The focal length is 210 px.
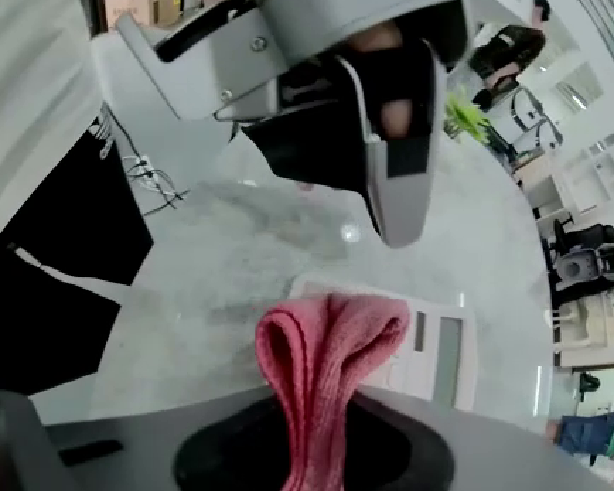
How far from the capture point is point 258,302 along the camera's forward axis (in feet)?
0.456

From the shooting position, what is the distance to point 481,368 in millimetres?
174

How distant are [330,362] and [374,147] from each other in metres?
0.089

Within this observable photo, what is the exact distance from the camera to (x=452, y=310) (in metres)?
0.142

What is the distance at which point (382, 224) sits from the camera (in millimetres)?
110

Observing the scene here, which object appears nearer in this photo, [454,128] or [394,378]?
[394,378]

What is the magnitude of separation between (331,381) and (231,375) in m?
0.076

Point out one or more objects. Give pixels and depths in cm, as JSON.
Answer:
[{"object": "cloth", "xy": [320, 357], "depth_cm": 8.1}, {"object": "calculator", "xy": [443, 351], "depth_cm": 12.9}]

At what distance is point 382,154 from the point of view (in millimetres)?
82

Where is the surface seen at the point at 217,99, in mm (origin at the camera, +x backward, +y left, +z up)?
(-75, 36, 58)

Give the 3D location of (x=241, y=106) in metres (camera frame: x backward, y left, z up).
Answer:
(-0.080, 0.027, 0.057)

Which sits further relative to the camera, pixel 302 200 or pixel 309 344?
pixel 302 200

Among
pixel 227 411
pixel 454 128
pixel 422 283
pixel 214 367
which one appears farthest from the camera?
pixel 454 128

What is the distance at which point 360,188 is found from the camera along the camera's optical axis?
111mm

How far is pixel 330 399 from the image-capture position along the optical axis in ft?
0.237

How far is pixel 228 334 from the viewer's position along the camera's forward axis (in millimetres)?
125

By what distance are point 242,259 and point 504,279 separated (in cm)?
36.2

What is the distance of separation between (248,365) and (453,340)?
0.153 m
